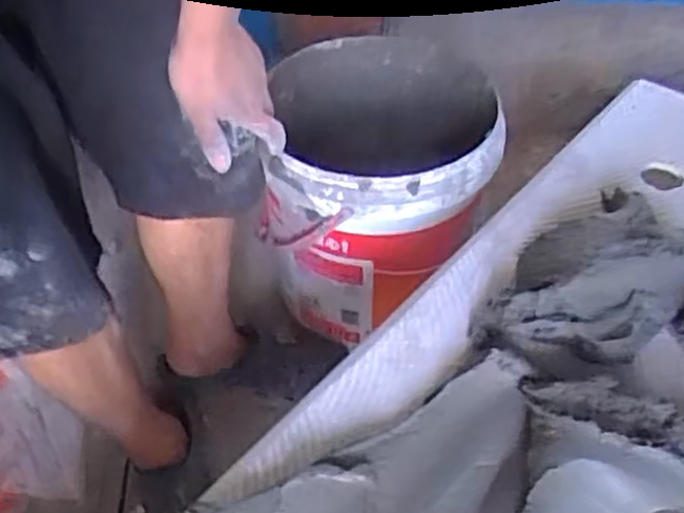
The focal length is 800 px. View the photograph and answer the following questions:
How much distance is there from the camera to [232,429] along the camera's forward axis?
3.456ft

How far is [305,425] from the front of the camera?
0.661 meters

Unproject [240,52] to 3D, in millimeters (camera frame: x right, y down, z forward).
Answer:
(-87, -175, 685)

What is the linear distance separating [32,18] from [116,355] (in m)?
0.347

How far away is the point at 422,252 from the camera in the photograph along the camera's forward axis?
1.031m

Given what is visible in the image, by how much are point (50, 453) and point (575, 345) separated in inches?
25.05

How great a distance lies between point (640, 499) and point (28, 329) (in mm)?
488

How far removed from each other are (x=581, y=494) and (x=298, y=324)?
0.606 meters

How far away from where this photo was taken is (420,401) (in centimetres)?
66.8

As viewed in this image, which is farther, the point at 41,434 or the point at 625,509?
the point at 41,434

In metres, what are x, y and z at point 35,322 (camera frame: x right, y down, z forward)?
(-0.252, 0.054, 0.650)

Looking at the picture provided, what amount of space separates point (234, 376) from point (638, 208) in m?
0.575

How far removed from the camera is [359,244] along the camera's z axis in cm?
99.0

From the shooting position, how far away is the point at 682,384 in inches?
26.85

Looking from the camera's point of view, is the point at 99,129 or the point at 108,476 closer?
the point at 99,129

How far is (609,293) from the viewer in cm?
68.9

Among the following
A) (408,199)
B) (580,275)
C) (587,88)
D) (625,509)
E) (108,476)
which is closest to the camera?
(625,509)

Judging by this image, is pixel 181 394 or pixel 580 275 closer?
pixel 580 275

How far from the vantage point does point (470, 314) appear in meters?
0.729

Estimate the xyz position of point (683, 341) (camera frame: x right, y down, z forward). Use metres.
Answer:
(0.292, 0.072, 0.695)

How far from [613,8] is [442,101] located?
2.286 ft

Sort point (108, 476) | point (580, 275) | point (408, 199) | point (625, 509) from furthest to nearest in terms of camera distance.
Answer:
point (108, 476) > point (408, 199) > point (580, 275) > point (625, 509)

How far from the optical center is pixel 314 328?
1.121 meters
